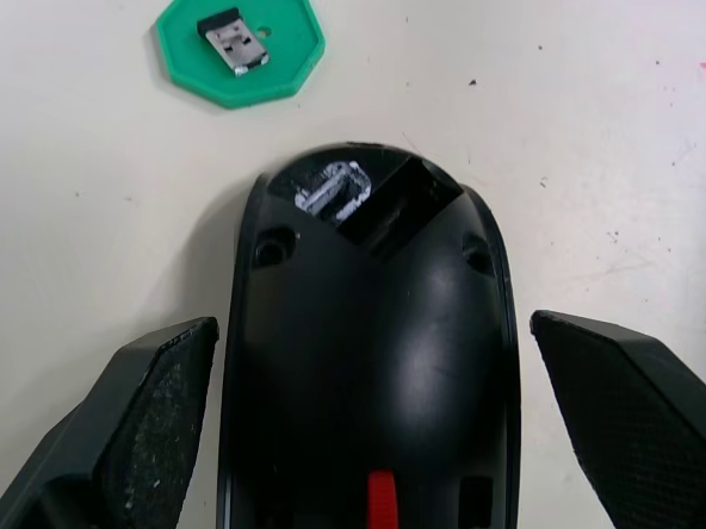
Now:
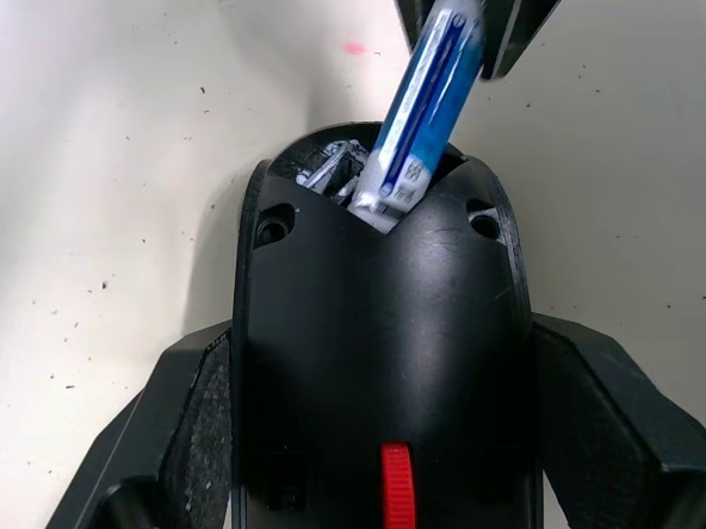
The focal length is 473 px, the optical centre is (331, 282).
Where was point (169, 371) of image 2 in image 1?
on the gripper
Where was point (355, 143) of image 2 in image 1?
moved
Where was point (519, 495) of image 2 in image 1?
on the gripper
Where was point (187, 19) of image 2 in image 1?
out of view
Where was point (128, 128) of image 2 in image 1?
out of view
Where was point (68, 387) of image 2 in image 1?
out of view
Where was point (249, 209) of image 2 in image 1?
on the gripper
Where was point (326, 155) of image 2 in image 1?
moved
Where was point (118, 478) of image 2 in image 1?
on the gripper
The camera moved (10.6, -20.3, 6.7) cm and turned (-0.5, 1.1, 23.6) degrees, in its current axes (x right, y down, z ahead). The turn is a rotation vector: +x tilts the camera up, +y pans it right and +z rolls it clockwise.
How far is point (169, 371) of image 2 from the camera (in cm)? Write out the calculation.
Match in image 1: it moves with the camera, so can't triangulate
Estimated depth ~ 6.8 cm
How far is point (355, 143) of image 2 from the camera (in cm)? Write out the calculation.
Match in image 1: it moved, so can't triangulate
Estimated depth ~ 9.4 cm
